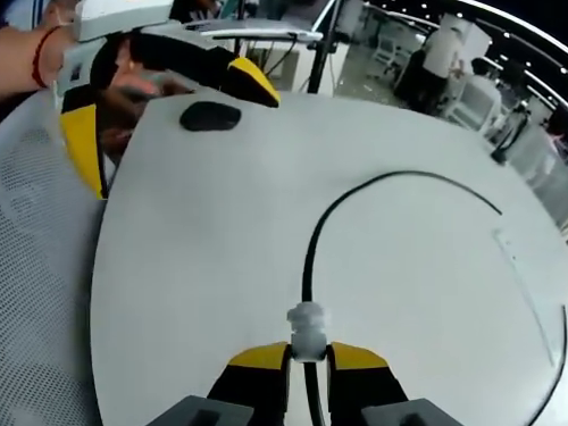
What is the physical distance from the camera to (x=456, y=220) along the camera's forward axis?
309 mm

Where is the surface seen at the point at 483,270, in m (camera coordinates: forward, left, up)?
(0.250, -0.284, -0.079)

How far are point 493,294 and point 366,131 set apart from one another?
372 mm

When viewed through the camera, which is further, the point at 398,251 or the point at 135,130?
the point at 135,130

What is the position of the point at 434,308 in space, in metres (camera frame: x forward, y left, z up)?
(0.206, -0.160, -0.101)

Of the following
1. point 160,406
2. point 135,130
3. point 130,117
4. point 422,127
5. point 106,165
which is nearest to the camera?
point 160,406

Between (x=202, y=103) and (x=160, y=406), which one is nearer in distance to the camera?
(x=160, y=406)

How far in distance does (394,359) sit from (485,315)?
160 millimetres

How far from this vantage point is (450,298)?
0.710ft

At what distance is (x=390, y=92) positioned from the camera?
3.242 metres

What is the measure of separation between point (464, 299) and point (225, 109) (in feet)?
1.433

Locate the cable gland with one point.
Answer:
(309,326)

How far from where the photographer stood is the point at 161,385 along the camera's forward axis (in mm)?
130

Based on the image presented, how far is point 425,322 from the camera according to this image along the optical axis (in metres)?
0.195

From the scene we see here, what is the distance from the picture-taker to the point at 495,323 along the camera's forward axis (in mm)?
195

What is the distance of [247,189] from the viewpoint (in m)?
0.279

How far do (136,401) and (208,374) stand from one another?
6.9cm

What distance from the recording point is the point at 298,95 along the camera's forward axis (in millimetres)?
504
